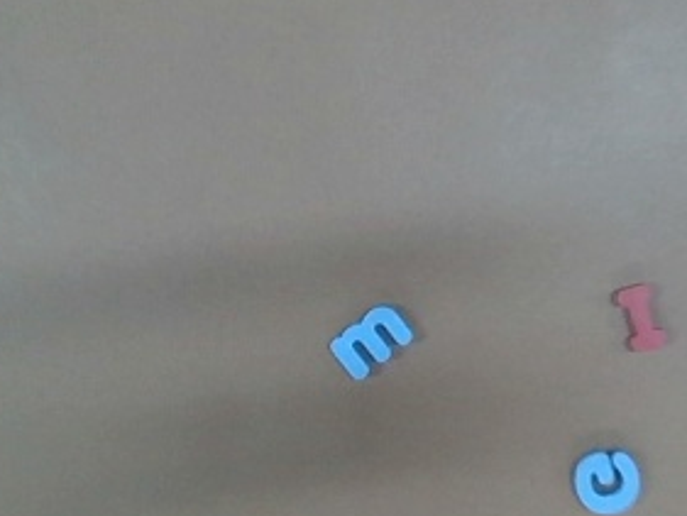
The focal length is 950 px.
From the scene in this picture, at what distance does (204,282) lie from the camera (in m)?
0.512

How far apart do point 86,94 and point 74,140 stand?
25 millimetres

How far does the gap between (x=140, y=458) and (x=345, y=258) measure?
0.497ft

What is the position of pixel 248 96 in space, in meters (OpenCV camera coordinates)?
(-0.047, -0.083, 0.498)

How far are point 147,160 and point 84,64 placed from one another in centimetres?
5.9

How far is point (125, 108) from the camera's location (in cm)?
51.2

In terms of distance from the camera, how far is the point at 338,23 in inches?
19.10

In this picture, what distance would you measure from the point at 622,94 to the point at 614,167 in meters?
0.037

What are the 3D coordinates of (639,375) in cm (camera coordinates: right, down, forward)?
(15.1, 6.1, 47.1)

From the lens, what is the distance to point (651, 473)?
0.473 metres

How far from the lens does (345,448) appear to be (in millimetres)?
504

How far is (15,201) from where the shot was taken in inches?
20.78

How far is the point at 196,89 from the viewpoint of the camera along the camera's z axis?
0.503m

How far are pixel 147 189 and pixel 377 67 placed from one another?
135 mm

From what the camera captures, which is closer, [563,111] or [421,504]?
[563,111]

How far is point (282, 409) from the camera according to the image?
509 mm

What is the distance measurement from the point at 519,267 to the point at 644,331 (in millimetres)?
71

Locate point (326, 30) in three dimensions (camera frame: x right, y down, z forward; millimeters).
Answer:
(-8, -116, 487)

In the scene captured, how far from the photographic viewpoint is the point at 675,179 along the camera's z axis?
18.02 inches

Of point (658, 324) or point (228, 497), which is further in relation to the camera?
point (228, 497)
